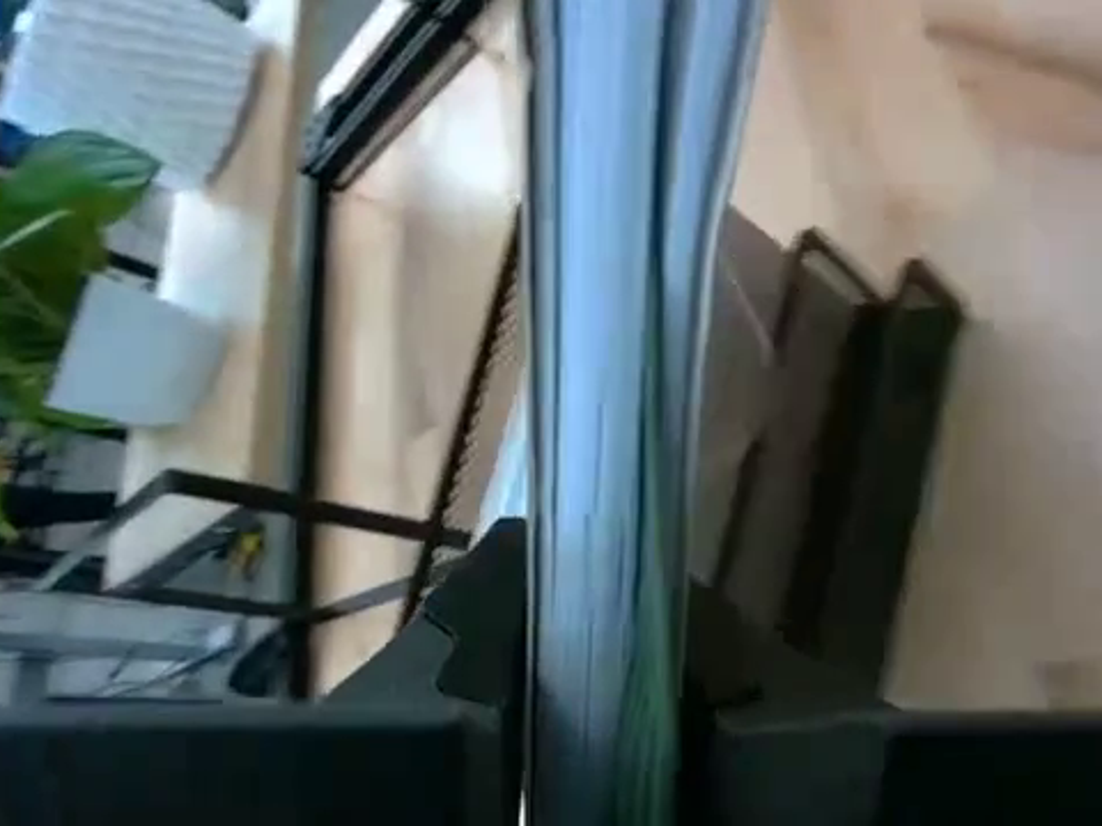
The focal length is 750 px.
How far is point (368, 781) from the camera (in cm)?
3.5
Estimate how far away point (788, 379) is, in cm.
20.9
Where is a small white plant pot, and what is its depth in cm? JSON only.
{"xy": [145, 352], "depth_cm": 37.2}
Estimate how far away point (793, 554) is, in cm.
21.2
